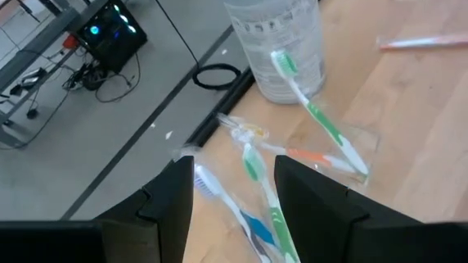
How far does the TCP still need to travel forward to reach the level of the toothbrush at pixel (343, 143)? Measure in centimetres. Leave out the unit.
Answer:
16.0
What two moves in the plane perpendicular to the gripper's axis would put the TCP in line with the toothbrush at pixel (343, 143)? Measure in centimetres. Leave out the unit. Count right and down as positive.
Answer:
[13.4, 6.7]
